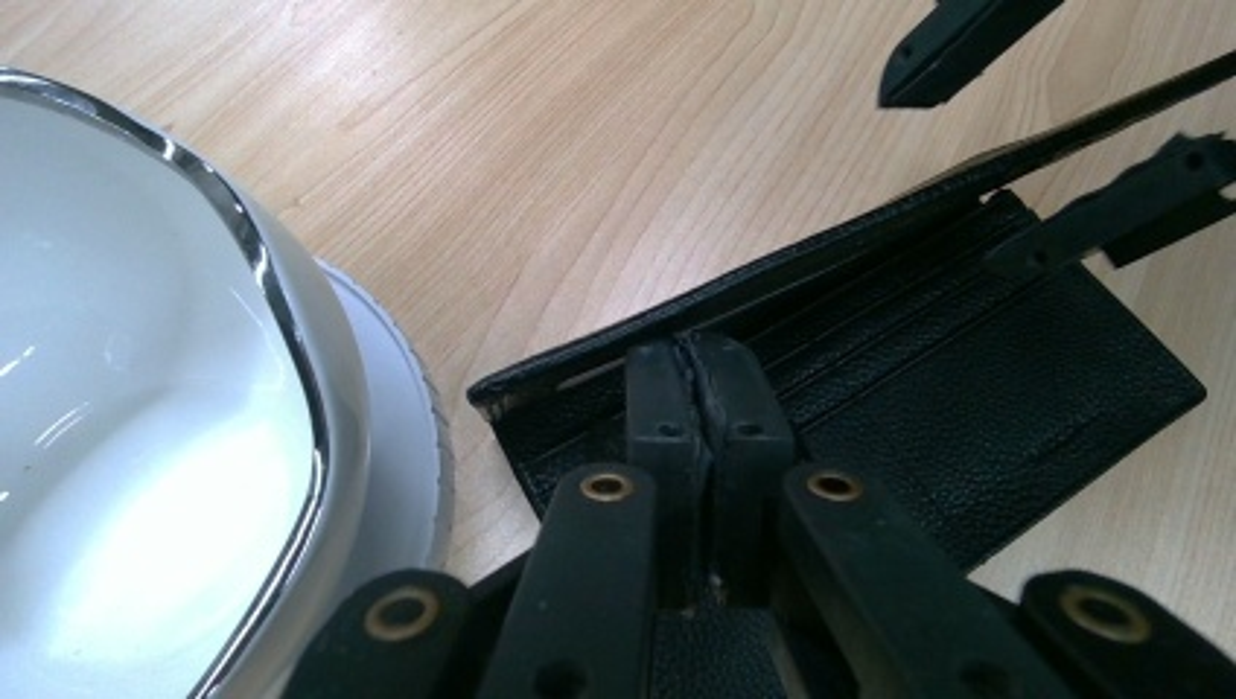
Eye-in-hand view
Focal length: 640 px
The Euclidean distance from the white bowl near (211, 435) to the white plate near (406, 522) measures 57 millimetres.
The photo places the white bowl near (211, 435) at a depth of 165 millimetres.
